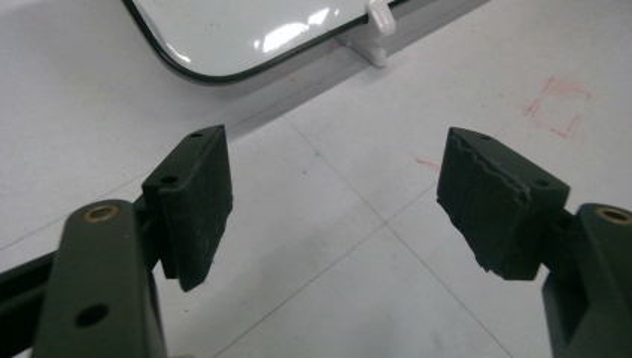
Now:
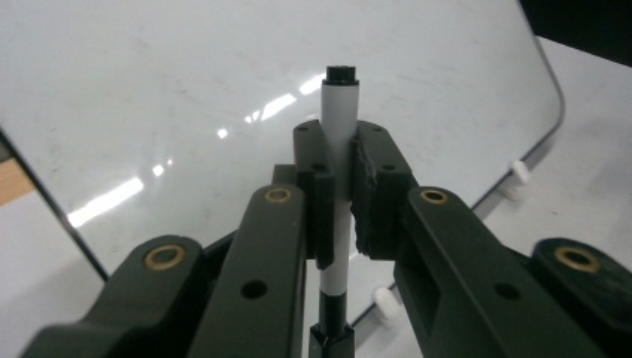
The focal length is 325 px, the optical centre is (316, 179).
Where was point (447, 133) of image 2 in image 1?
out of view
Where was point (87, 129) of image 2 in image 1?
out of view
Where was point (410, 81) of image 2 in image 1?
out of view
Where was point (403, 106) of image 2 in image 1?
out of view
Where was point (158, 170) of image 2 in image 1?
out of view
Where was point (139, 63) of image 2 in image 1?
out of view
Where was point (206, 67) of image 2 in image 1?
out of view
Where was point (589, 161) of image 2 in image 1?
out of view
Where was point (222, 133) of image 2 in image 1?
out of view
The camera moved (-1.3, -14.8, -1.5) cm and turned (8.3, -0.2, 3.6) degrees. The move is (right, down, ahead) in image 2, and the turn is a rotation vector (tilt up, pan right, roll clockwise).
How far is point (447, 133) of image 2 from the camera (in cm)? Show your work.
Same point in image 1: out of view, so can't triangulate
Depth by eye ≈ 25.3 cm
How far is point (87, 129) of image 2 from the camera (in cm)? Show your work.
Same point in image 1: out of view, so can't triangulate
Depth by eye ≈ 15.6 cm
